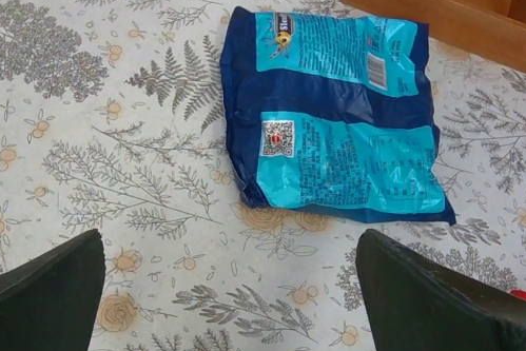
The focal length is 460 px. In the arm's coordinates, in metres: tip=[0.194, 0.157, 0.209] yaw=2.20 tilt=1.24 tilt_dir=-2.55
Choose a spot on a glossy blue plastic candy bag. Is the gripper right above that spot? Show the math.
Glossy blue plastic candy bag: pixel (325, 83)
Where the gripper would land: (207, 305)
Error right in the picture ≈ 0.092 m
Error up in the picture ≈ 0.172 m
Picture right, in the arm's axes = (cos(yaw), sin(yaw)) = (cos(2.20), sin(2.20)) = (-0.589, 0.808)
Picture up, in the arm's axes = (-sin(yaw), cos(yaw)) = (-0.808, -0.589)
Move = error right · picture right + error up · picture up = 0.092 · (-0.589, 0.808) + 0.172 · (-0.808, -0.589) = (-0.193, -0.027) m
Target = tip + move = (0.194, 0.157) + (-0.193, -0.027) = (0.001, 0.130) m
Distance to move = √((-0.193)² + (-0.027)²) = 0.195 m
Lined up (within 0.02 m)? 0.195 ≥ 0.02, so no
